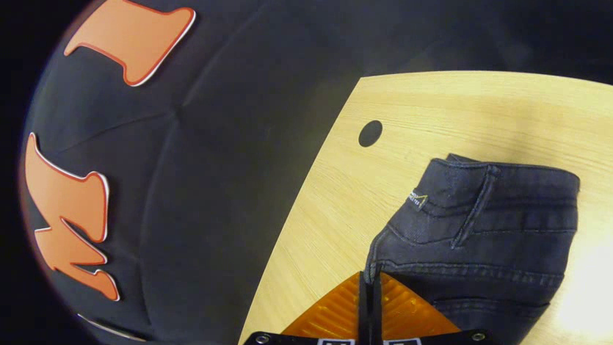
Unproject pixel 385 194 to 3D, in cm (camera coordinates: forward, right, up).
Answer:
(30.7, 10.8, -3.5)

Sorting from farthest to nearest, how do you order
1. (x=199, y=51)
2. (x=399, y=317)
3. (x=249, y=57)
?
(x=249, y=57)
(x=199, y=51)
(x=399, y=317)

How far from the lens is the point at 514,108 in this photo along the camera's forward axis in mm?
176

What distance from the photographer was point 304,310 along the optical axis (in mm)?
347

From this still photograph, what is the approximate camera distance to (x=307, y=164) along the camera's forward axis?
0.505 m

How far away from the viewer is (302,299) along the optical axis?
1.189ft

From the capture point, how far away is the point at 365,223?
0.318 meters

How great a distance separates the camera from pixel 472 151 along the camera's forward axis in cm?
21.3

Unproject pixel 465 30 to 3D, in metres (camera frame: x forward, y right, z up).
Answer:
(0.360, 0.341, 0.394)

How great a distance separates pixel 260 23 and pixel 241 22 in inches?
1.48

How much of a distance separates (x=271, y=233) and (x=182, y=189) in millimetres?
225

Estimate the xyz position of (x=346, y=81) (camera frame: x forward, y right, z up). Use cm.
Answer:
(48.9, 8.2, 23.3)

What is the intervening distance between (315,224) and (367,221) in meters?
0.130

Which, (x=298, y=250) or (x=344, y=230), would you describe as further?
(x=298, y=250)

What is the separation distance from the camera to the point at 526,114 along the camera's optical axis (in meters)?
0.161

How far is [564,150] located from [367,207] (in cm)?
27.2

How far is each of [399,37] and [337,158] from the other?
35.6 centimetres

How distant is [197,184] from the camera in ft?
1.260

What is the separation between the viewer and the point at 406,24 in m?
0.399

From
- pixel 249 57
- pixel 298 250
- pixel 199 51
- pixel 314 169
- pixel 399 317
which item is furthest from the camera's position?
pixel 314 169

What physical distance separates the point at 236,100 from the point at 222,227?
26.6 cm

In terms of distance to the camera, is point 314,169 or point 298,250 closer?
point 298,250
